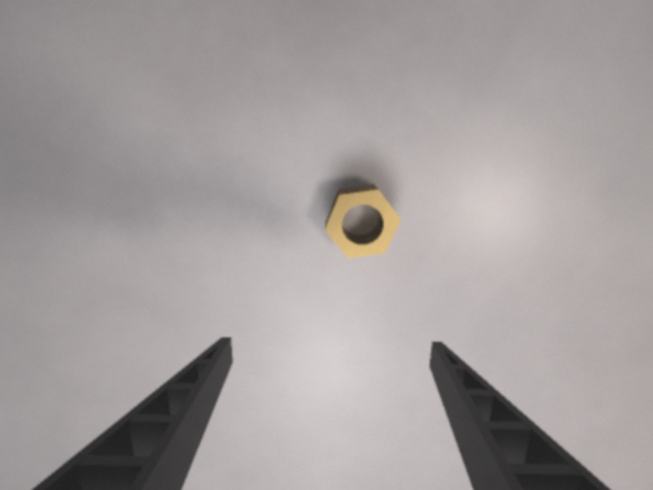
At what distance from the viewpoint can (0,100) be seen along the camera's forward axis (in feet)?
0.586

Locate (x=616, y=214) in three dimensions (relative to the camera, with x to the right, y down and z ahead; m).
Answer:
(0.154, -0.016, 0.194)

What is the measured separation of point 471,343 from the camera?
0.721ft

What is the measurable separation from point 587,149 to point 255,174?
0.547 feet

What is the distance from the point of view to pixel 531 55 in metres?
0.170

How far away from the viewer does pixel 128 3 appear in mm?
165

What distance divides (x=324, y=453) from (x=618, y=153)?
0.806ft

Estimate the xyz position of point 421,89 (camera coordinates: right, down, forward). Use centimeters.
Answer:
(4.5, -7.3, 17.5)

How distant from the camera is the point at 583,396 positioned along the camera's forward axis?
0.232 meters

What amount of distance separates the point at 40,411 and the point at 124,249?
5.10 inches

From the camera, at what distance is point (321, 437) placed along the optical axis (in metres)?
0.243

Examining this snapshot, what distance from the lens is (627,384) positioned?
229mm

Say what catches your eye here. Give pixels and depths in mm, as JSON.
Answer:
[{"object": "nut", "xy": [365, 240], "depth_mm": 188}]

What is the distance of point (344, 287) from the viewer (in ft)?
0.684
